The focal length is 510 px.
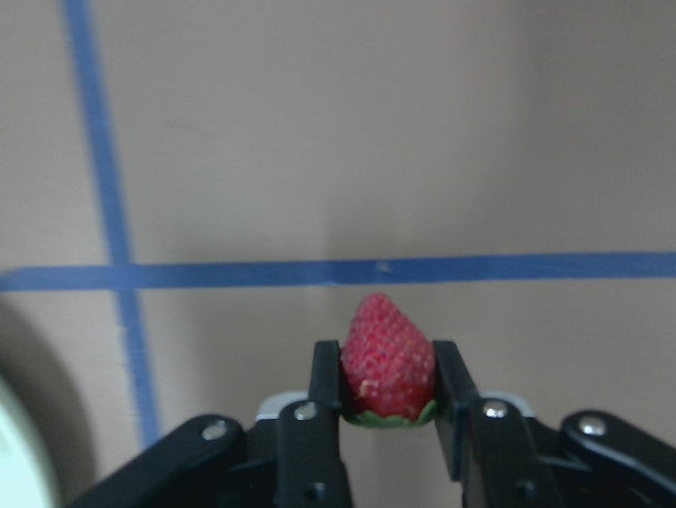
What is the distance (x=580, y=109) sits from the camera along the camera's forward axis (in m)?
0.184

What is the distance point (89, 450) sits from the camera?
0.231 m

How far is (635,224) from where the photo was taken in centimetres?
19.4

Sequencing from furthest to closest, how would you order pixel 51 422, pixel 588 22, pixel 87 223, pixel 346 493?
1. pixel 51 422
2. pixel 87 223
3. pixel 588 22
4. pixel 346 493

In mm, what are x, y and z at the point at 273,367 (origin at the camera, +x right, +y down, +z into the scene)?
(-28, 48, 219)

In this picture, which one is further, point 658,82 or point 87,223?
point 87,223

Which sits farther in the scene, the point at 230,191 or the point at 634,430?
the point at 230,191

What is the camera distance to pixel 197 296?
21.2 cm

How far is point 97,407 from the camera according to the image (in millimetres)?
226

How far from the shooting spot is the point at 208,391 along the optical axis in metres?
0.223

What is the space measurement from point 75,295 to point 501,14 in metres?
0.198

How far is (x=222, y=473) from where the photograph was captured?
10.2 cm

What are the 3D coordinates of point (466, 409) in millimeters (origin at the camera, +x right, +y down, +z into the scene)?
(30, 36, 117)

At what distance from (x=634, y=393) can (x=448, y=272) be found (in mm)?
97

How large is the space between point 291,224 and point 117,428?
0.402 feet

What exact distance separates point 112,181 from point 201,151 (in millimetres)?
38

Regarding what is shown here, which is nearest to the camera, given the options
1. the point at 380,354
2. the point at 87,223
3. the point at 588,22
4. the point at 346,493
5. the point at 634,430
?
the point at 346,493

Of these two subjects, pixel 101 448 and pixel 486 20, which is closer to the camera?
pixel 486 20

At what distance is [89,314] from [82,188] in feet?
0.174

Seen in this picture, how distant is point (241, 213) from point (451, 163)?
8.4 cm

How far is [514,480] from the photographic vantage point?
0.266 feet

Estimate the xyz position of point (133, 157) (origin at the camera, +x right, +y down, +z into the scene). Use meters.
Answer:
(-0.079, -0.037, 0.198)

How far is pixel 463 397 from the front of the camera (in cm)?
12.1
